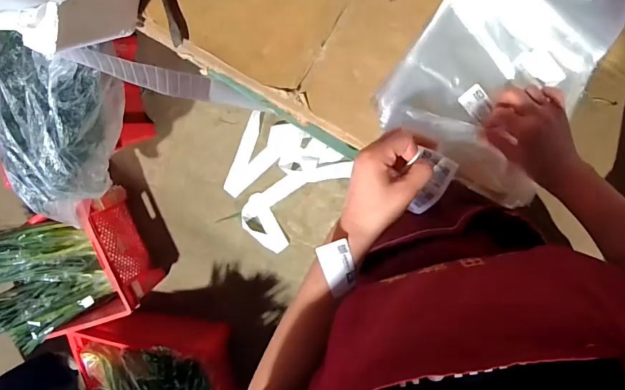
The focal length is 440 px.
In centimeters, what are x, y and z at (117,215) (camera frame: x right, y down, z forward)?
(-73.2, 9.3, 152.8)

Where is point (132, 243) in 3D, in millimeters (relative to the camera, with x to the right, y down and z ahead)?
(-684, 195, 1557)

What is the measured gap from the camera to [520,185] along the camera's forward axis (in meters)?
0.475

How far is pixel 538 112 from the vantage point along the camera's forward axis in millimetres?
415

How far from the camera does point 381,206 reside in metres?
0.402

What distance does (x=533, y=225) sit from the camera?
0.446 m

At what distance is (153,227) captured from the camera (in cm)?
163.9

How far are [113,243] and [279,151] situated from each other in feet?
2.277

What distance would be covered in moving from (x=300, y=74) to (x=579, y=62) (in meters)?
0.344

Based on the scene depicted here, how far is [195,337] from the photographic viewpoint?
1.411 meters

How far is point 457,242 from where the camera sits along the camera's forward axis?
47.2cm

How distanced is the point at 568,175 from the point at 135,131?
1374 mm

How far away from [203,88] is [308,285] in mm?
629

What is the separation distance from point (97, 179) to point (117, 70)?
1.701 ft

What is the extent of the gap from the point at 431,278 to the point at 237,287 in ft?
4.575

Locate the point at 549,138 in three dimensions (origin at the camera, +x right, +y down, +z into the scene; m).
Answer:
(0.246, -0.055, 0.408)

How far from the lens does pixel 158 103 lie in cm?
152.3

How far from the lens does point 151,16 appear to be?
55.0 centimetres
